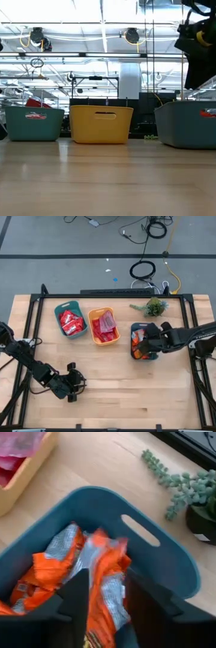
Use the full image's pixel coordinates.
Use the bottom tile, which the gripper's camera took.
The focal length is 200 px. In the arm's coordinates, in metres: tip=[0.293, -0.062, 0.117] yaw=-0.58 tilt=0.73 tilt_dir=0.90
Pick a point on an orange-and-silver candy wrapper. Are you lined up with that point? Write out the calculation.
Orange-and-silver candy wrapper: at (104, 597)
Where the gripper would land if lowered straight down: (94, 591)
Error right in the image ≈ 0.010 m
Error up in the image ≈ -0.005 m
Image right, in the arm's axes = (cos(yaw), sin(yaw)) = (cos(-0.58), sin(-0.58)) = (0.836, -0.548)
Image up, in the arm's axes = (-sin(yaw), cos(yaw)) = (0.548, 0.836)
Move = error right · image right + error up · image up = 0.010 · (0.836, -0.548) + (-0.005) · (0.548, 0.836) = (0.006, -0.010) m
Target = tip + move = (0.293, -0.062) + (0.006, -0.010) = (0.299, -0.072) m
Distance to move = √(0.006² + (-0.010)²) = 0.012 m
Lined up (within 0.02 m)? 0.012 < 0.02, so yes
